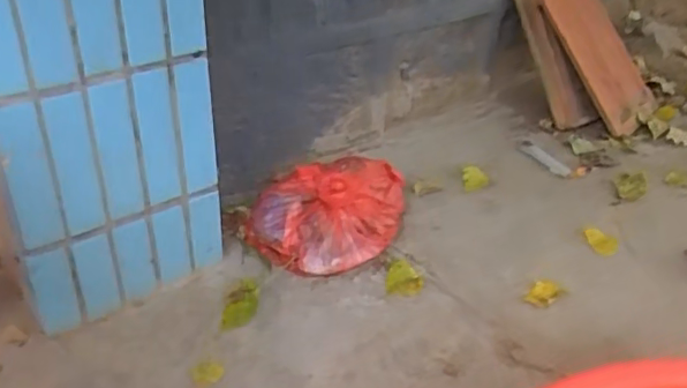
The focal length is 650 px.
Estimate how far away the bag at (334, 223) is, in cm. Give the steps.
Opposite edges: (248, 216), (402, 215)
True span ≈ 26.1 cm
Span in pixels = √((402 − 248)² + (216 − 215)²) = 154 px
Distance from the camera = focal length × true span ÷ span in pixels = 650 × 26.1 ÷ 154 = 110.2 cm
